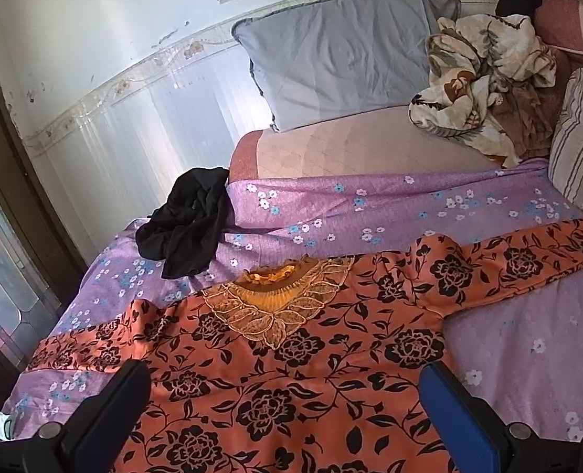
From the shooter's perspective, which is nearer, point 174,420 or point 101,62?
point 174,420

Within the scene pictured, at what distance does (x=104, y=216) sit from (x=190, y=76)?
71.2cm

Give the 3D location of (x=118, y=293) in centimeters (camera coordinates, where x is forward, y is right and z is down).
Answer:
(73.8, -44.6, 14.1)

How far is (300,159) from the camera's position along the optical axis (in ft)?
2.578

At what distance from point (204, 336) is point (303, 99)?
66.0 cm

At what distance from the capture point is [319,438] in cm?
30.0

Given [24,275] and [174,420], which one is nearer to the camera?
[174,420]

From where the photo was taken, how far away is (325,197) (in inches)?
30.18

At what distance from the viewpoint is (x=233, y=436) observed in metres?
0.321

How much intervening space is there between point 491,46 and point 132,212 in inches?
53.70

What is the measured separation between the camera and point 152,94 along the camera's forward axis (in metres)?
0.969

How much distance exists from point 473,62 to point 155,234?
0.955 m

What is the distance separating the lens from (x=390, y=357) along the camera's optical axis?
1.229 feet

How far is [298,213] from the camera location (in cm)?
78.3

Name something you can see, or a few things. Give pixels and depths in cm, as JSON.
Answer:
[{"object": "grey pillow", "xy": [339, 58], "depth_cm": 79.0}, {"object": "blouse", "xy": [276, 394], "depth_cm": 35.9}, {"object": "bunched cream-and-brown cloth", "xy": [481, 74], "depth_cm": 67.3}]

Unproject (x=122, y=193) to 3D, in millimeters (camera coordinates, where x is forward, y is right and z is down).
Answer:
(1171, -680, -187)

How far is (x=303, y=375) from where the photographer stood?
1.289 feet

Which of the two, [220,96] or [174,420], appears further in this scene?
[220,96]
